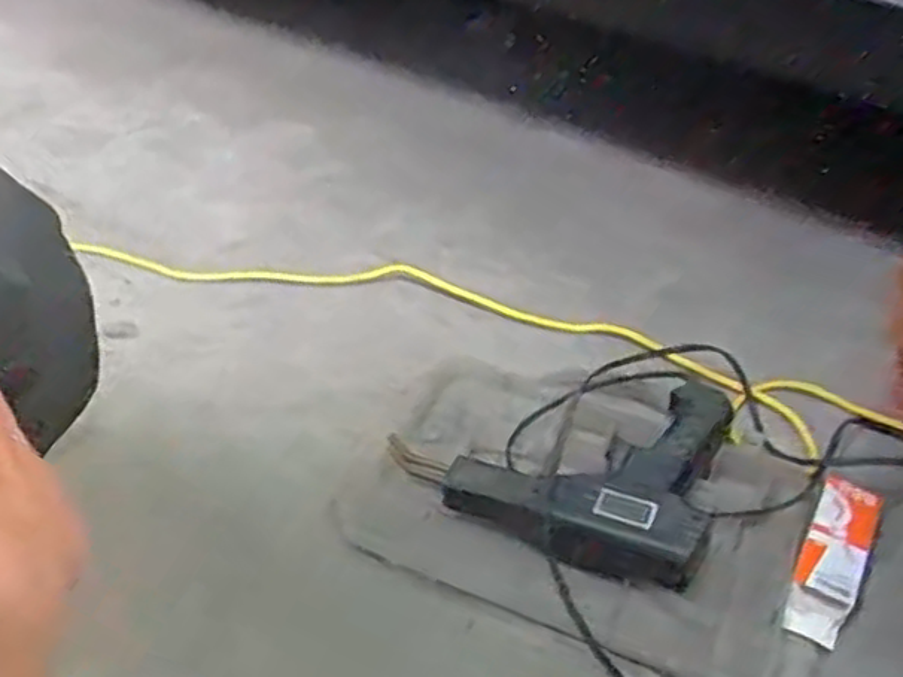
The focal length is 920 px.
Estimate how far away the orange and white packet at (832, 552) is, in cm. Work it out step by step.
Edge pixels: (859, 486), (807, 640)
Real size ≈ 10.9 cm
Size in pixels = √((859 − 807)² + (640 − 486)²) = 163 px
Distance from the camera = focal length × real size ÷ size in pixels = 920 × 10.9 ÷ 163 = 61.5 cm
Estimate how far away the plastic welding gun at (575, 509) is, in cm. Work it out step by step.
Edge pixels: (439, 475), (706, 475)
Real size ≈ 19.1 cm
Size in pixels = 706 − 439 = 267 px
Distance from the camera = focal length × real size ÷ size in pixels = 920 × 19.1 ÷ 267 = 65.8 cm
